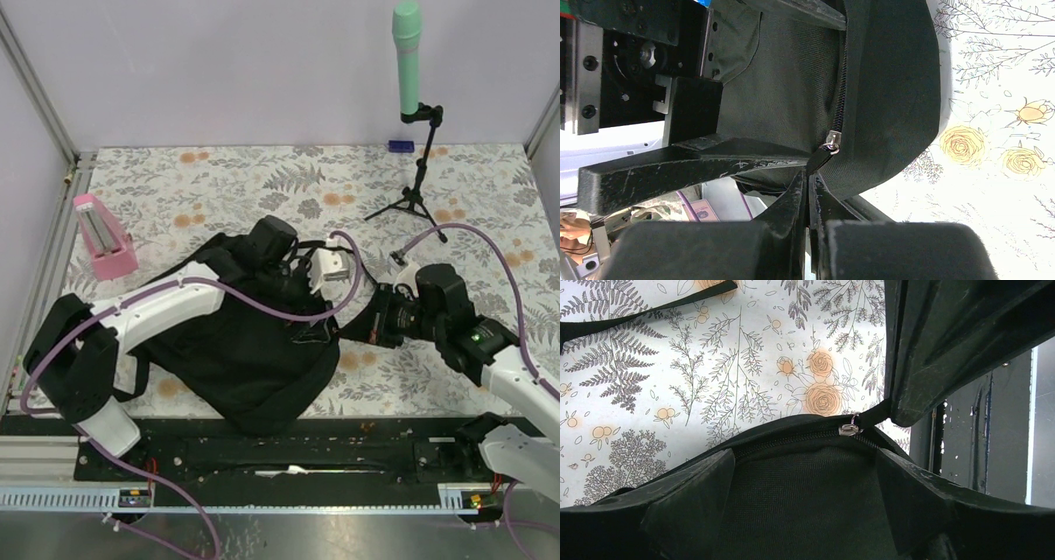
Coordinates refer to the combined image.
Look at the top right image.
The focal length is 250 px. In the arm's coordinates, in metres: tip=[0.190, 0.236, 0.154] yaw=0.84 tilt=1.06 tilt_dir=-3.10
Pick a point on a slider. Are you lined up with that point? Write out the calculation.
Slider: pixel (832, 138)
Spot straight below the gripper: (897, 150)
Offset right in the image ≈ 0.002 m
Offset up in the image ≈ 0.020 m
Image right, in the arm's axes = (cos(yaw), sin(yaw)) = (cos(0.84), sin(0.84)) = (0.667, 0.745)
Image up, in the arm's axes = (-sin(yaw), cos(yaw)) = (-0.745, 0.667)
Move = offset right × image right + offset up × image up = 0.002 × (0.667, 0.745) + 0.020 × (-0.745, 0.667) = (-0.014, 0.015) m
Goal = tip + move = (0.190, 0.236) + (-0.014, 0.015) = (0.176, 0.251) m
Distance to move = √((-0.014)² + 0.015²) = 0.021 m
Lined up (within 0.02 m)? 0.021 ≥ 0.02, so no
